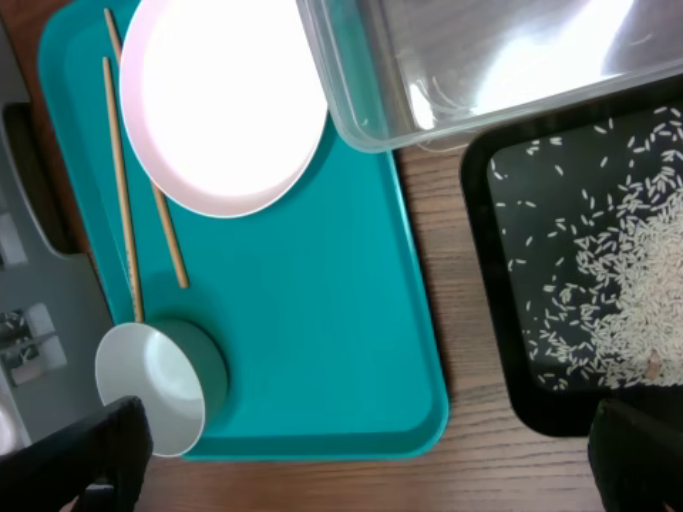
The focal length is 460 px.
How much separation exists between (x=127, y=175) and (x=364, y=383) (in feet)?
0.910

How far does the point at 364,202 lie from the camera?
0.332 meters

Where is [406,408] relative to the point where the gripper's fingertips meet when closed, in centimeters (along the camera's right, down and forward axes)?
(4.5, 8.3, 25.6)

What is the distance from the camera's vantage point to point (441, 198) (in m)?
0.310

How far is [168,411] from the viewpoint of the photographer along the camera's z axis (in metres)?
0.435

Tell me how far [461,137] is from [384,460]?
25.6 centimetres

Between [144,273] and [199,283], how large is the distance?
64 mm

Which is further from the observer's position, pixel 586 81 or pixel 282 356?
pixel 282 356

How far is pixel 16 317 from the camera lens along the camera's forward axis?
404mm

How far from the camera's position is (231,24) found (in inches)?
13.36

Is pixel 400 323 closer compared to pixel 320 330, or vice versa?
pixel 400 323

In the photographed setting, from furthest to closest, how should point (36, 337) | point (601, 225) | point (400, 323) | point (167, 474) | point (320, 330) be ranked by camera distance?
point (167, 474) > point (36, 337) > point (320, 330) > point (400, 323) > point (601, 225)

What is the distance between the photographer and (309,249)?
35.9cm

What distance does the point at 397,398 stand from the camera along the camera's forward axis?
1.155 feet

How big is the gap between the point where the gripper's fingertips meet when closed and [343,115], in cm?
15.9

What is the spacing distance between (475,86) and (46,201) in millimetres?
406

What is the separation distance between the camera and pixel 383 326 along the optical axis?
1.132 feet

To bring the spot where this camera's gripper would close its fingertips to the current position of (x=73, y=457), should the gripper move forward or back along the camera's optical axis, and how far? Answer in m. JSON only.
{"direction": "back", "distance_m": 0.020}

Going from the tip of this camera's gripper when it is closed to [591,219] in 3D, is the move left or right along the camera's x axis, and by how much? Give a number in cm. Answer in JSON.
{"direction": "right", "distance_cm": 14.7}

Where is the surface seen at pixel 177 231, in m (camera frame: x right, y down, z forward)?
(-0.142, -0.022, 0.410)

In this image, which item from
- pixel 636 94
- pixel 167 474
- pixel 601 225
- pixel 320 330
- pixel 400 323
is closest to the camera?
pixel 636 94

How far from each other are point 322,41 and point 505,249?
17.1 centimetres

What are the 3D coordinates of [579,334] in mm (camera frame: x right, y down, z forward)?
(153, 51, 287)

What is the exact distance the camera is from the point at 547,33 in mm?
263

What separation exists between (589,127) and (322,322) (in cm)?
23.1

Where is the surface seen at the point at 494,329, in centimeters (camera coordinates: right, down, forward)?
(10.4, 5.0, 30.7)

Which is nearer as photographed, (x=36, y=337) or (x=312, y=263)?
(x=312, y=263)
